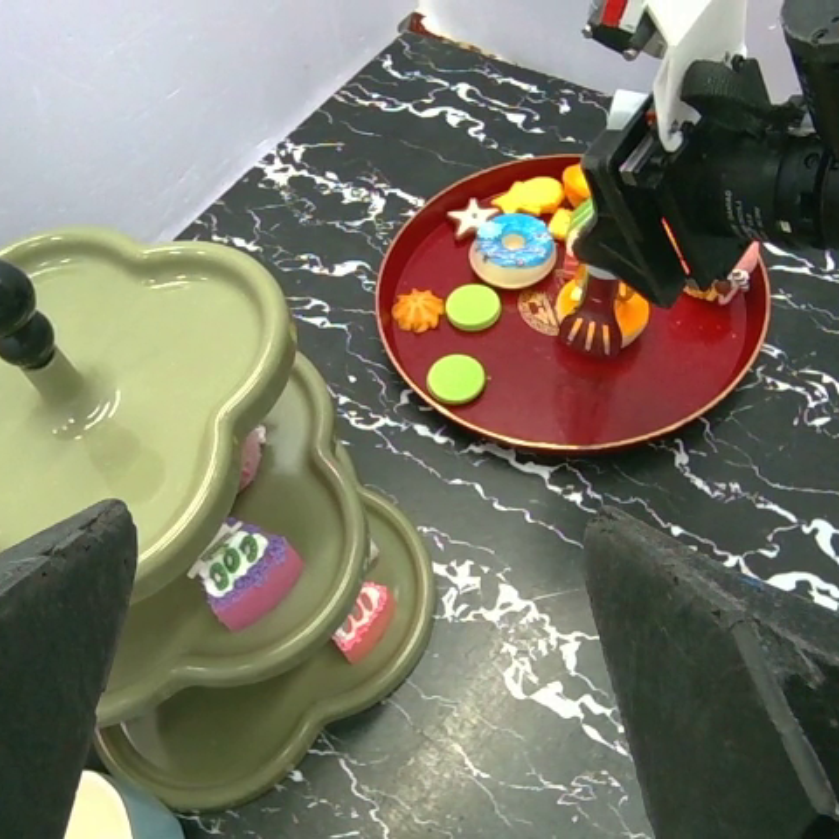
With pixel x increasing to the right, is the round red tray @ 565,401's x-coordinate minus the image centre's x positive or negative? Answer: positive
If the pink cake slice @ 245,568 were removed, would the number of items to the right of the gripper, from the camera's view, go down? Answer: no
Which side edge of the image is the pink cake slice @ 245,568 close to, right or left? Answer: left
